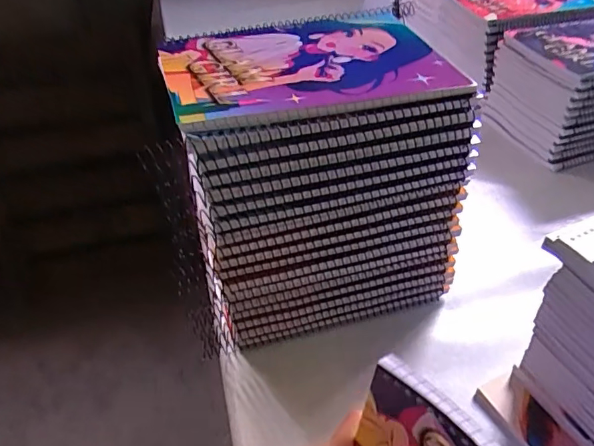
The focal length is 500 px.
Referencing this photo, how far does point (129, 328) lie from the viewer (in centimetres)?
147.6

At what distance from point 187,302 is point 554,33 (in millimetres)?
1143

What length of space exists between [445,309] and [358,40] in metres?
0.246

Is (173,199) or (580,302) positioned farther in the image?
(173,199)

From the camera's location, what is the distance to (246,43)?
15.26 inches

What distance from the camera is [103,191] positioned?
1.477 metres

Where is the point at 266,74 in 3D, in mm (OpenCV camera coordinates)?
(-20, -101, 342)

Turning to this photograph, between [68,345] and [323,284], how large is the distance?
129.1cm

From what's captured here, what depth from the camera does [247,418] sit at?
380mm

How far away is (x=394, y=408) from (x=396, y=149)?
173 millimetres

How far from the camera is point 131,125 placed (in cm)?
132.9

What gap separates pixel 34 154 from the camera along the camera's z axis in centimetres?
138.4

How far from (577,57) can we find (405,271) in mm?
372

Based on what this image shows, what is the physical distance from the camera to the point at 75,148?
1380 mm

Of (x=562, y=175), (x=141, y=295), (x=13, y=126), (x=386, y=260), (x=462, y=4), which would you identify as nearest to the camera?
(x=386, y=260)

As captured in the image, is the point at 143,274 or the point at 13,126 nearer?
the point at 13,126

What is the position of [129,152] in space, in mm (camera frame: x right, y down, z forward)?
(-455, -192, 1405)

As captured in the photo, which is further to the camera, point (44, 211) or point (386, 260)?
point (44, 211)

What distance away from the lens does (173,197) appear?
58.28 inches

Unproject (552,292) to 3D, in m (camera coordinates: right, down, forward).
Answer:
(0.179, 0.048, 0.338)

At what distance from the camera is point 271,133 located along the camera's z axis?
30.5 centimetres

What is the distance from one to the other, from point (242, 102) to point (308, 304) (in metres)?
0.179

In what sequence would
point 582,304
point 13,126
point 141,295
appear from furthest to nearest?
point 141,295 → point 13,126 → point 582,304
